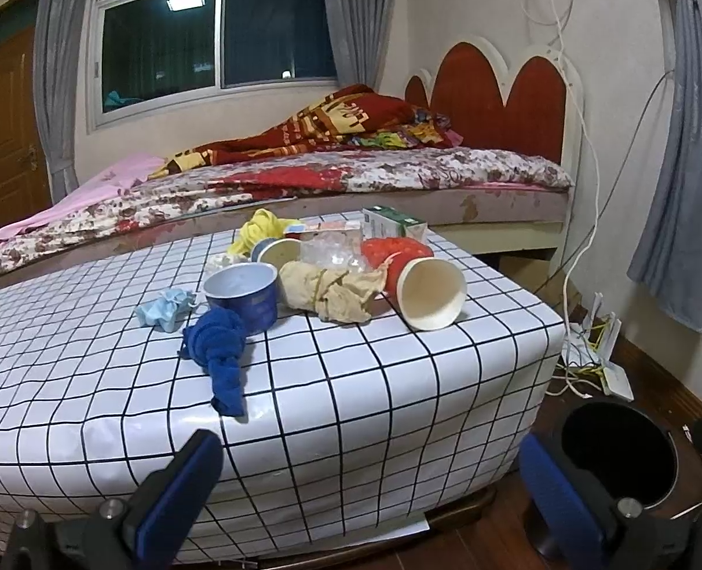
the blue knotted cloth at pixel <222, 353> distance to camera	0.27 metres.
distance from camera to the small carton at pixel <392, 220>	0.50 metres.
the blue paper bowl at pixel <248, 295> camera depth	0.32 metres.
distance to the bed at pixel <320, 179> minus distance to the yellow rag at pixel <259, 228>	0.27 metres.
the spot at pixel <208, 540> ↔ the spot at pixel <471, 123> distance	1.72 metres.
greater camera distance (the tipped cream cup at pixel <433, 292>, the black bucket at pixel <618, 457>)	The black bucket.
